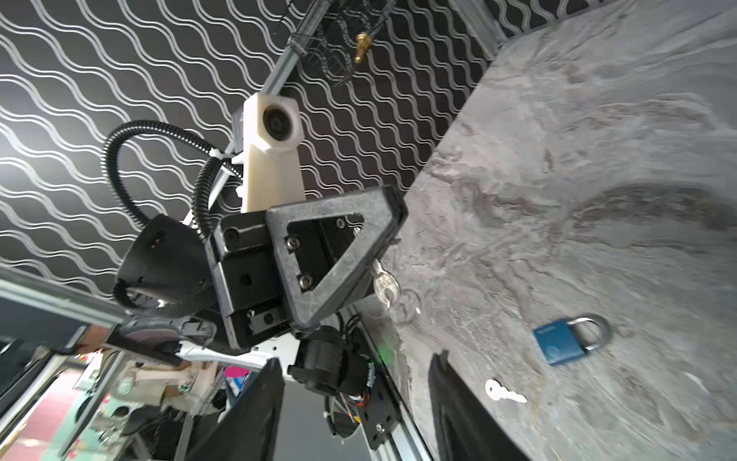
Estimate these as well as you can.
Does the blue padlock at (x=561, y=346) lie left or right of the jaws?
right
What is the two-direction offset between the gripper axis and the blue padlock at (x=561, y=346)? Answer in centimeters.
right: 21.8; down: 14.1
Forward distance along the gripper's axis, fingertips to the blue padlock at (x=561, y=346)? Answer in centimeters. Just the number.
12.2
